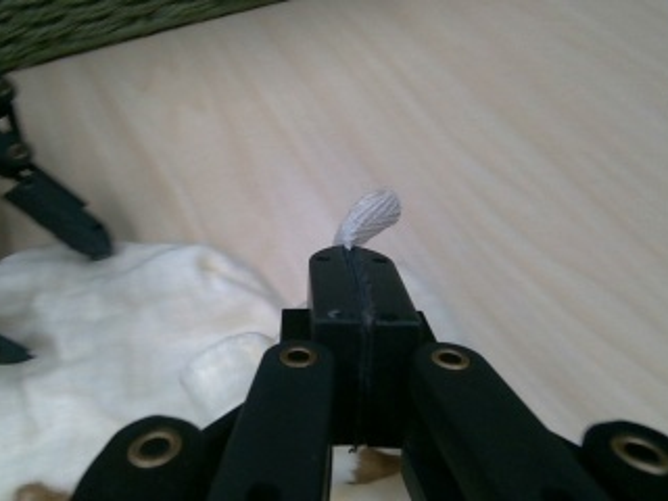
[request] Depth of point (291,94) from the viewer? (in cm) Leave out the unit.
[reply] 24.9
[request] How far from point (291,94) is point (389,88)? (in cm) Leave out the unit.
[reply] 5.5
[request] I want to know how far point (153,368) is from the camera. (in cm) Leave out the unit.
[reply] 16.5
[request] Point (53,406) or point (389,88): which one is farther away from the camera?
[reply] point (389,88)
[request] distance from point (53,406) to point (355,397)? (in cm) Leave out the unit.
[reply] 13.3
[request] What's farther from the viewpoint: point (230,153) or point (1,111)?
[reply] point (230,153)
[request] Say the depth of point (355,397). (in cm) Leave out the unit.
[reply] 7.7
